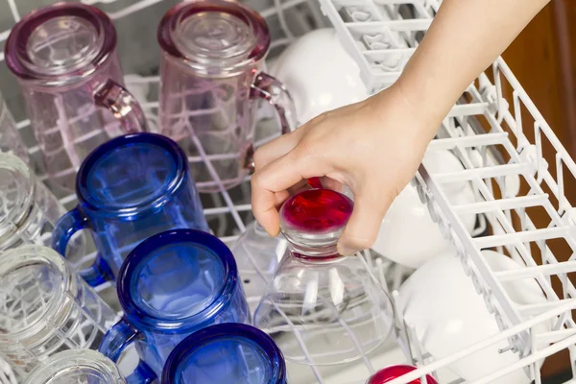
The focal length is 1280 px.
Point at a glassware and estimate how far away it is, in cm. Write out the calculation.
Position in the image: (322, 287)
Opposite edges: (306, 191), (333, 362)
Size in pixels = √((333 − 306)² + (362 − 191)²) = 173 px
Actual size ≈ 10.6 cm
Distance = focal length × actual size ÷ size in pixels = 1280 × 10.6 ÷ 173 = 78.4 cm
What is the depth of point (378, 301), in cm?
80.2
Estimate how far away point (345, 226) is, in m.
0.72
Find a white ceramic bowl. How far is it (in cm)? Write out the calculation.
Position in the image: (417, 221)
Opposite edges: (393, 260), (459, 160)
Size in pixels = √((459 − 393)² + (260 − 160)²) = 120 px
Actual size ≈ 8.4 cm
Distance = focal length × actual size ÷ size in pixels = 1280 × 8.4 ÷ 120 = 89.6 cm
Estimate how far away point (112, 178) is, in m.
0.83
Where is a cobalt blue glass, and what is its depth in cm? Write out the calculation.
Position in the image: (129, 199)
Opposite edges: (60, 252), (180, 151)
Size in pixels = √((180 − 60)² + (252 − 151)²) = 157 px
Actual size ≈ 10.2 cm
Distance = focal length × actual size ÷ size in pixels = 1280 × 10.2 ÷ 157 = 83.2 cm
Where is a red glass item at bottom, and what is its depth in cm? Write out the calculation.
Position in the image: (318, 210)
Opposite edges: (282, 212), (352, 207)
Size in pixels = √((352 − 282)² + (212 − 207)²) = 70 px
Actual size ≈ 4.0 cm
Distance = focal length × actual size ÷ size in pixels = 1280 × 4.0 ÷ 70 = 73.1 cm
